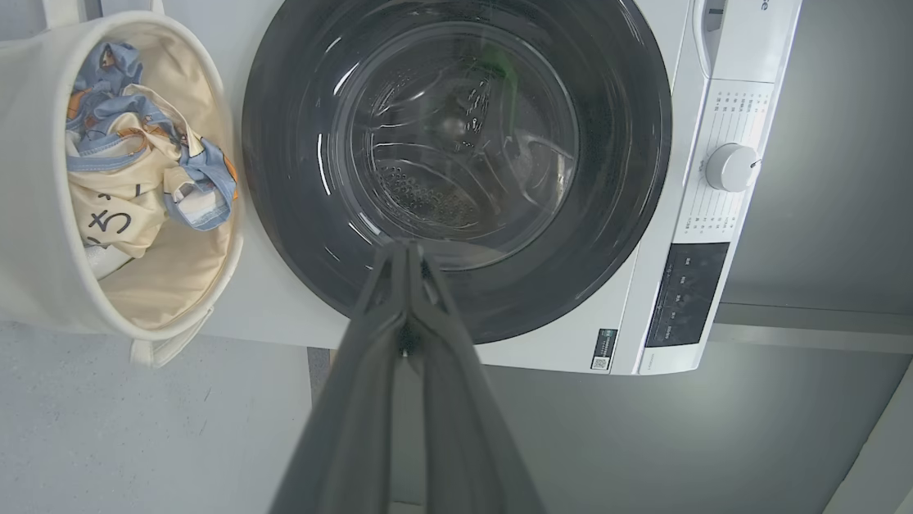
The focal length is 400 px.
Grasp planning: width of the round white dial located at x=734, y=162 in centimeters? A rough figure will do. Format: JSON
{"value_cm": 5}
